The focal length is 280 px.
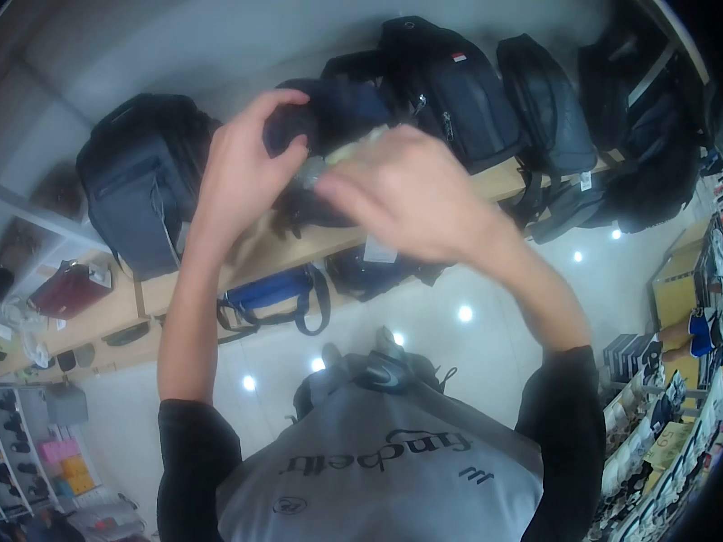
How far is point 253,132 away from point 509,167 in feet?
1.400

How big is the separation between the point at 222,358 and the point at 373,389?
1.359 metres

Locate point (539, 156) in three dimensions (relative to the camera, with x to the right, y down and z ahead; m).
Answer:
(0.319, -0.197, 0.384)

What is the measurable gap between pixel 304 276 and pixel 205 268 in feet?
1.791

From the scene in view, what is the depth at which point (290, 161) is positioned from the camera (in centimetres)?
24.5

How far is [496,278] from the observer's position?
21.8cm

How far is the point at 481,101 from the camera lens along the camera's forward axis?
1.045 ft

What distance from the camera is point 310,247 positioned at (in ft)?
1.321

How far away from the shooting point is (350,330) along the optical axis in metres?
1.466

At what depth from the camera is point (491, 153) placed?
0.353 meters

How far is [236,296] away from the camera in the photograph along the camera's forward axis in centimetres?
71.1

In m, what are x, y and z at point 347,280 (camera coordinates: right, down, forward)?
(-0.041, 0.027, 0.825)

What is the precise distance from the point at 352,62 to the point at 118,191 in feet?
1.271

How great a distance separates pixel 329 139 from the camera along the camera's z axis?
30.1 cm

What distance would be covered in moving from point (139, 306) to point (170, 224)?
0.240 metres

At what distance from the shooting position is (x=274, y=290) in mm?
741

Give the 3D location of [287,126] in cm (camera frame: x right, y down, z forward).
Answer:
(-7.6, -15.6, 26.1)

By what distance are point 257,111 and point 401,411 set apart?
397 mm
